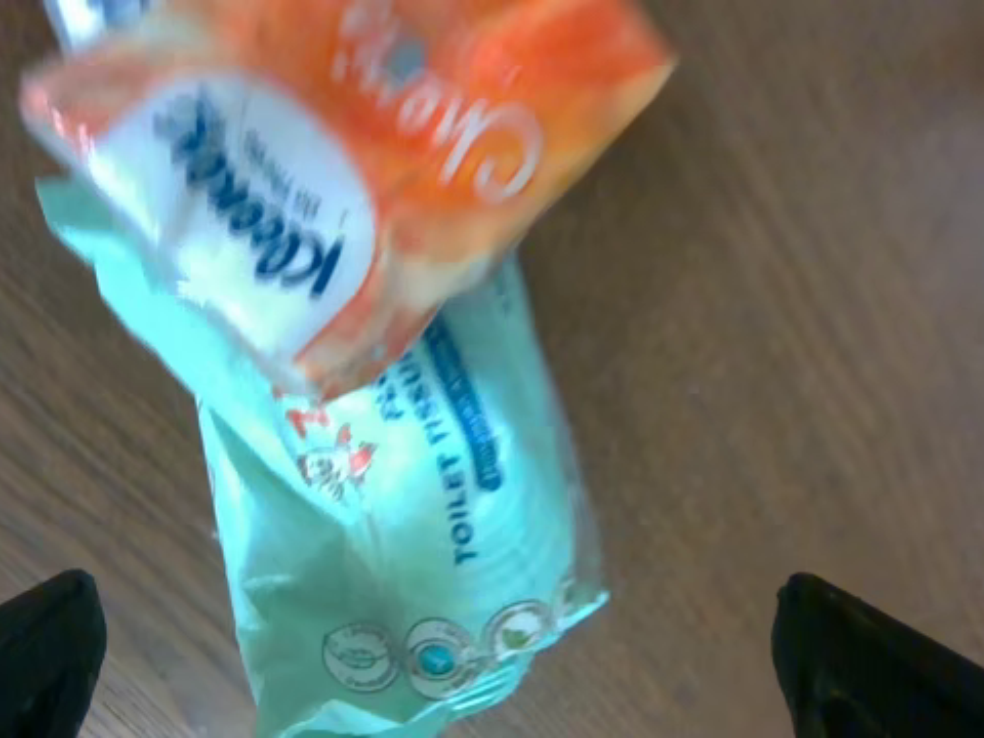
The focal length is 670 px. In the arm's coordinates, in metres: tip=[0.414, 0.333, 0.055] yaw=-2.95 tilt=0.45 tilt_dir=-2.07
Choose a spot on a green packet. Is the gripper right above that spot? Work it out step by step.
Green packet: at (406, 529)
Spot straight below the gripper: (386, 546)
Error right in the image ≈ 0.004 m
Error up in the image ≈ 0.002 m
Image right, in the arm's axes = (cos(yaw), sin(yaw)) = (cos(-2.95), sin(-2.95)) = (-0.982, -0.190)
Image up, in the arm's axes = (-sin(yaw), cos(yaw)) = (0.190, -0.982)
Move = error right · image right + error up · image up = 0.004 · (-0.982, -0.190) + 0.002 · (0.190, -0.982) = (-0.004, -0.003) m
Goal = tip + move = (0.414, 0.333) + (-0.004, -0.003) = (0.410, 0.330) m
Length of the move = √((-0.004)² + (-0.003)²) = 0.005 m
Lined up (within 0.02 m)? 0.005 < 0.02, so yes
